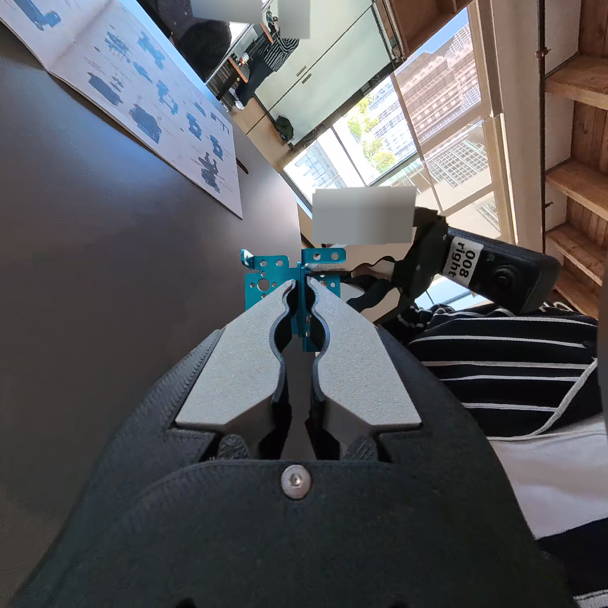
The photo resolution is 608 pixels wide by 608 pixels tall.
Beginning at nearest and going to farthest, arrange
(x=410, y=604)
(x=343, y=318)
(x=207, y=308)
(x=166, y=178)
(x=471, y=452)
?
(x=410, y=604), (x=471, y=452), (x=343, y=318), (x=207, y=308), (x=166, y=178)

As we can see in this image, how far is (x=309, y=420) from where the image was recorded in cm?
27.5

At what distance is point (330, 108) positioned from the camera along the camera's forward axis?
2.881 meters

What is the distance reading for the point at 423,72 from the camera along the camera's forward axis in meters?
2.751

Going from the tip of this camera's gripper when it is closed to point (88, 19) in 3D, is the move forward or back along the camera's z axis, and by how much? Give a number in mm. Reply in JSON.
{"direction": "forward", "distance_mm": 125}

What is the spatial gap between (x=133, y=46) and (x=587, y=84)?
3819 mm

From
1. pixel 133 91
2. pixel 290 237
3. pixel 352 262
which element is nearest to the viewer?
pixel 352 262

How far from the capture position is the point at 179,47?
1.532 metres

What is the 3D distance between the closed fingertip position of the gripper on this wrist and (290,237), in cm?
35.8

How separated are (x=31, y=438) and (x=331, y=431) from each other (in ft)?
0.433

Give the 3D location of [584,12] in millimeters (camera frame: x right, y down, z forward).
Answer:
(2534, -2637, 2305)

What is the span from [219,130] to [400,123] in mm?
3570

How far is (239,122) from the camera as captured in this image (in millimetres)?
2745

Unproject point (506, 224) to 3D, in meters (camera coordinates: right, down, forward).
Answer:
(3.313, -1.305, 4.180)

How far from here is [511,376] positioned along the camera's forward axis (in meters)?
0.256

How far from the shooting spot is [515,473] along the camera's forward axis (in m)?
0.212

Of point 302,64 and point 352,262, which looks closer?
point 352,262

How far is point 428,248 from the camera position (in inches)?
8.57

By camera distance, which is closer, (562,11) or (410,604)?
(410,604)

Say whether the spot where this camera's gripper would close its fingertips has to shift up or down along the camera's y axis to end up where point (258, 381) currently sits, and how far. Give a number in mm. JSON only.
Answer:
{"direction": "down", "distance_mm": 37}

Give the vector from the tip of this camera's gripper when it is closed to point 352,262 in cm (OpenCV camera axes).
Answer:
(3.2, -1.2, 1.1)

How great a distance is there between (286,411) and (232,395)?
194 mm

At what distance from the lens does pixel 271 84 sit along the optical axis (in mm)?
2983

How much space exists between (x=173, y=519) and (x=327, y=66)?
11.863ft

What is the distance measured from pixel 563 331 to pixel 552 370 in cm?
6.9

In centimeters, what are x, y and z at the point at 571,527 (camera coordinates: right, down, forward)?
(17.8, 14.9, 17.0)

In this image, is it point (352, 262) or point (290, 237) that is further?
point (290, 237)
